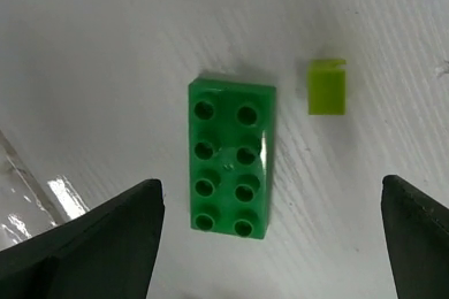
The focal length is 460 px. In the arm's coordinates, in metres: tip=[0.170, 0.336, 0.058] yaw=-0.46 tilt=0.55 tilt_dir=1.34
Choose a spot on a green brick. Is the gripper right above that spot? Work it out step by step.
Green brick: pixel (230, 113)
Spot straight below the gripper: (285, 150)
Gap right in the picture ≈ -0.019 m
Gap up in the picture ≈ 0.018 m
Picture right, in the arm's axes = (cos(yaw), sin(yaw)) = (cos(-0.46), sin(-0.46)) = (0.896, -0.444)
Picture up, in the arm's axes = (-sin(yaw), cos(yaw)) = (0.444, 0.896)
Move = gap right × picture right + gap up × picture up = -0.019 × (0.896, -0.444) + 0.018 × (0.444, 0.896) = (-0.009, 0.025) m
Goal = tip + move = (0.170, 0.336) + (-0.009, 0.025) = (0.161, 0.361) m
Length of the move = √((-0.009)² + 0.025²) = 0.027 m
Lined up (within 0.02 m)? 0.027 ≥ 0.02, so no
